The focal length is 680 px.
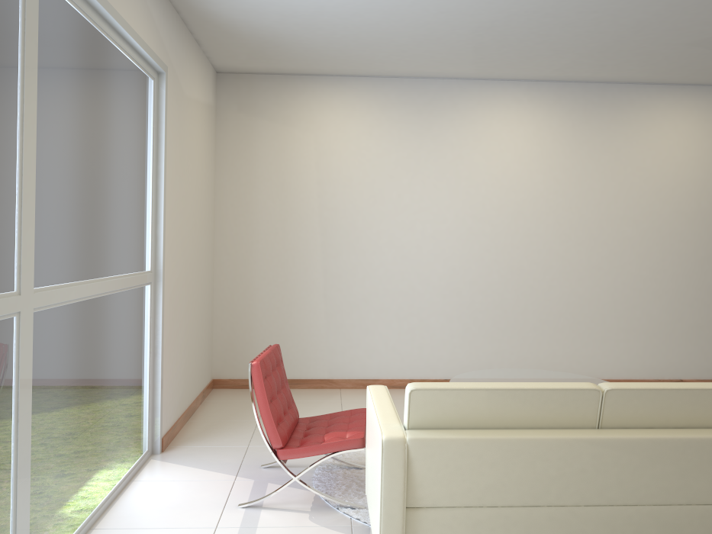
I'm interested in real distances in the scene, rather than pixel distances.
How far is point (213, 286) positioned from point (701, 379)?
5.15 m

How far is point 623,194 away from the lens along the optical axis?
6.98m

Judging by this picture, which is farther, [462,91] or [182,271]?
[462,91]

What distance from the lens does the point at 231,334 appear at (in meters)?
6.87

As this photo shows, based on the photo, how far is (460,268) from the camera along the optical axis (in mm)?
6937

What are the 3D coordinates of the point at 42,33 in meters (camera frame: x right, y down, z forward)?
(-1.32, -0.98, 2.82)

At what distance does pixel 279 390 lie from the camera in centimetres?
412

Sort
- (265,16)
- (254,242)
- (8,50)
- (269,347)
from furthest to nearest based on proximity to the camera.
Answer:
1. (254,242)
2. (265,16)
3. (269,347)
4. (8,50)

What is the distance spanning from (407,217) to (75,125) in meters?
4.13

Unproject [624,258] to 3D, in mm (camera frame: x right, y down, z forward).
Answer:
(2800, -84, 7004)

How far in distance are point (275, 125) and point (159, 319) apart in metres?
2.80

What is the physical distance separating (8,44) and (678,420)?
3005mm

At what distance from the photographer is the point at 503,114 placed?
22.6 feet

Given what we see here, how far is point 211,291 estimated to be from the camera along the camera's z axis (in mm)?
6689

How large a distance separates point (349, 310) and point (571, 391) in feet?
14.2

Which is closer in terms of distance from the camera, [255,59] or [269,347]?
[269,347]

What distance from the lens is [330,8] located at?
15.9 feet

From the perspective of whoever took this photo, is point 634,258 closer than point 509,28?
No

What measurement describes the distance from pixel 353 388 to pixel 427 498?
4264mm

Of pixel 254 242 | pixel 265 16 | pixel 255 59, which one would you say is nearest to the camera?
pixel 265 16

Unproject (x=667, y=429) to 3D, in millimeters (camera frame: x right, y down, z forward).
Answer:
(1254, 655, 2734)

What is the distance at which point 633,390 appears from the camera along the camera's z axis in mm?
2701

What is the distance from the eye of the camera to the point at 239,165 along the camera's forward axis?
22.3 feet
